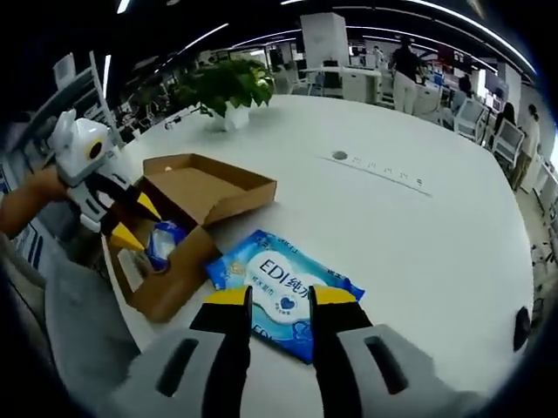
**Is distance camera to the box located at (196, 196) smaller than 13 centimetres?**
no

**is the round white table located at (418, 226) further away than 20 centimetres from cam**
yes

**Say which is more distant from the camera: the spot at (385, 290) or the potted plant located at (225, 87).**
the potted plant located at (225, 87)

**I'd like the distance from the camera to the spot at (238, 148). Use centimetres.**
54.5 centimetres

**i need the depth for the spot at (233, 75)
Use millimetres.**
495 millimetres

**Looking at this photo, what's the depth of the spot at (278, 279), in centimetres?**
20.6 centimetres

